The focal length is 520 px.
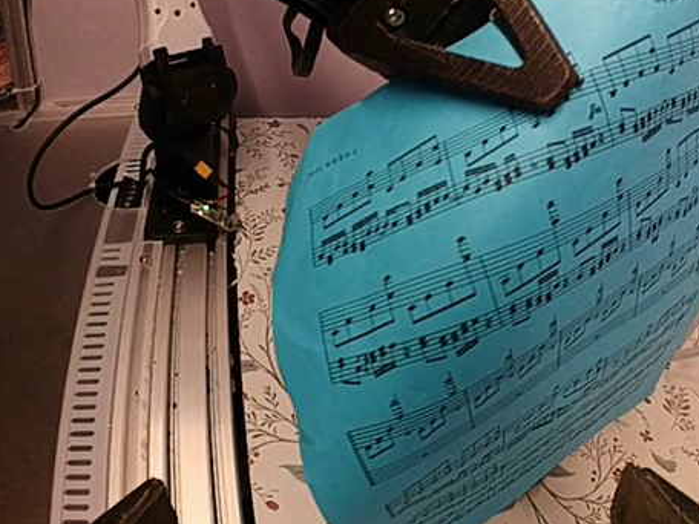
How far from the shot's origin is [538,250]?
14.3cm

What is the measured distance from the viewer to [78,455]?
0.310 metres

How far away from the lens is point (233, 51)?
66.0cm

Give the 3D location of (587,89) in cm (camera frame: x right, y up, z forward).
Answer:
(6.7, 4.9, 13.1)

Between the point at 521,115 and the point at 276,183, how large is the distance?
17.31 inches

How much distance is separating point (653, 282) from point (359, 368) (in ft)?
0.342

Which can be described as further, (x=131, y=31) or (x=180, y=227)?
(x=131, y=31)

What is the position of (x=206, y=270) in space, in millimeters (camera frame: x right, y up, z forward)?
(-127, -8, 452)

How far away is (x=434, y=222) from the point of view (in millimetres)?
152

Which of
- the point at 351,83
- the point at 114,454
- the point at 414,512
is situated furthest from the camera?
the point at 351,83

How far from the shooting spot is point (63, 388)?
345 millimetres

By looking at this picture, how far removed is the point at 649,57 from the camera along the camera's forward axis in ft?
0.414

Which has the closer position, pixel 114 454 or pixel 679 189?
pixel 679 189

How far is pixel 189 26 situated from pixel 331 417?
1.272ft

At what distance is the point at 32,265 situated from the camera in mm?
426

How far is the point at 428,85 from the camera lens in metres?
0.162

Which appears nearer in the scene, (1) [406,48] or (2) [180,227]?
(1) [406,48]

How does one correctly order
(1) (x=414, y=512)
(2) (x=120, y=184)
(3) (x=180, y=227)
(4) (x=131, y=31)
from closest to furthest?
(1) (x=414, y=512) → (3) (x=180, y=227) → (2) (x=120, y=184) → (4) (x=131, y=31)

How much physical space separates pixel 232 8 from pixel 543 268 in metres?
0.614

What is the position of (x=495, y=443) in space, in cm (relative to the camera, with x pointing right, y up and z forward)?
(5.2, -6.6, 17.7)

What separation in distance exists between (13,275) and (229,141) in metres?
0.300

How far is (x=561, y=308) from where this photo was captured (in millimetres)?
152
